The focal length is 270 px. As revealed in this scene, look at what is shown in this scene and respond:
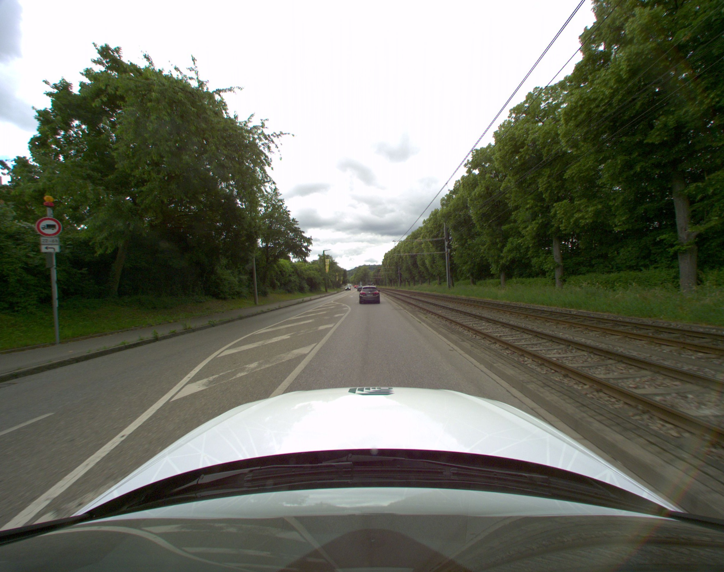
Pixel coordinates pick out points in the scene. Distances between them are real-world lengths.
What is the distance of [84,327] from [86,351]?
401 cm

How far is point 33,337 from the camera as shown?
8.49 meters

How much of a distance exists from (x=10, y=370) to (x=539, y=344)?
12153 millimetres

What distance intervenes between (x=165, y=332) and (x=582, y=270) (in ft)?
80.2

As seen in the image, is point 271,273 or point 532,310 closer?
point 532,310

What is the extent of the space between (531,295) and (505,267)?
11703mm

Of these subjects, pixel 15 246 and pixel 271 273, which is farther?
pixel 271 273

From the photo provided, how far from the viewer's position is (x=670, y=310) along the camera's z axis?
893 cm

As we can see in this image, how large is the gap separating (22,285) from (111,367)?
8058 mm

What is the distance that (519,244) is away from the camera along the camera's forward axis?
76.2 ft

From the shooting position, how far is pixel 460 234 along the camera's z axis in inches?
1372

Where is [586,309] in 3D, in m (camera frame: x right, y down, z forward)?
(9.64, 1.11, 11.86)

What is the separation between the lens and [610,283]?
15.2m

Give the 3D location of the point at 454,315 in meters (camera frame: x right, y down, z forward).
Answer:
(4.42, 1.55, 13.74)

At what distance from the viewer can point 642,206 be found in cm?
1296

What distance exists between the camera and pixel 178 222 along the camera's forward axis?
1764 centimetres

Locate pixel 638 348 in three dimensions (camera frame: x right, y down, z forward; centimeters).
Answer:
(593, 139, 592)

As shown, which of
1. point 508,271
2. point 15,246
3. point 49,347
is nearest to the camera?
point 49,347

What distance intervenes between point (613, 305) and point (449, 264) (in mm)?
28902

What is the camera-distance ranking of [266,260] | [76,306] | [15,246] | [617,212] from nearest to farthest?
1. [15,246]
2. [76,306]
3. [617,212]
4. [266,260]

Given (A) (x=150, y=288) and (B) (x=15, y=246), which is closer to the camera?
(B) (x=15, y=246)

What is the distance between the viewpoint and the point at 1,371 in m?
5.66

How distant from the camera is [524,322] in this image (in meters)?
10.1
